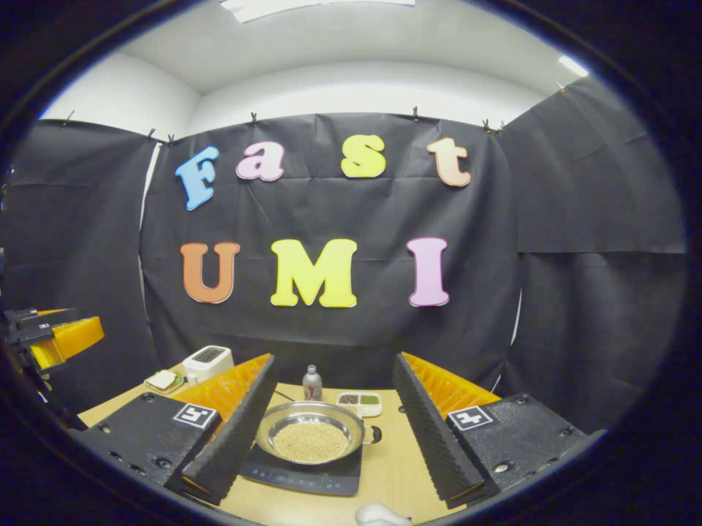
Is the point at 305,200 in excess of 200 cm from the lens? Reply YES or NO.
NO
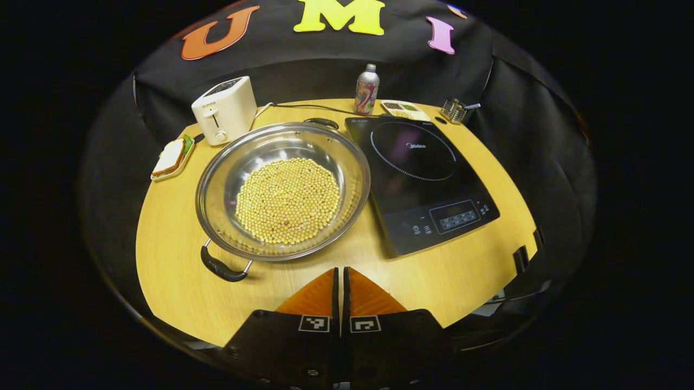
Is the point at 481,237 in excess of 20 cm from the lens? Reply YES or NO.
YES
